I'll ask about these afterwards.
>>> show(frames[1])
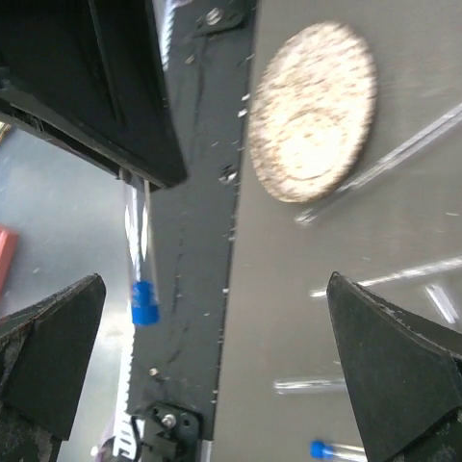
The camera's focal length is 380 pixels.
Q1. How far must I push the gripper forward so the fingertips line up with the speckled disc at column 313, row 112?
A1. About 234 millimeters.

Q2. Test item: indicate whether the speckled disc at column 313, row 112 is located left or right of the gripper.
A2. Right.

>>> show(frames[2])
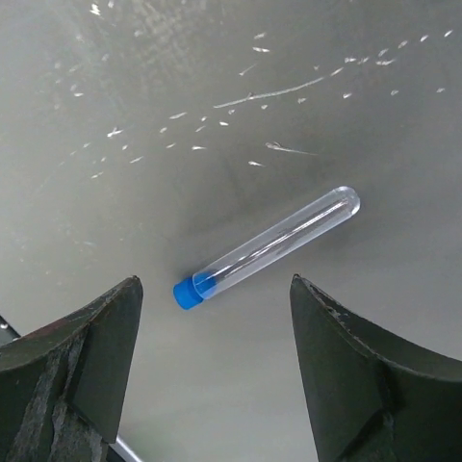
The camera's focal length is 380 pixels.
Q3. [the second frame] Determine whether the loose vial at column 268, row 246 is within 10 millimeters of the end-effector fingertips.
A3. No.

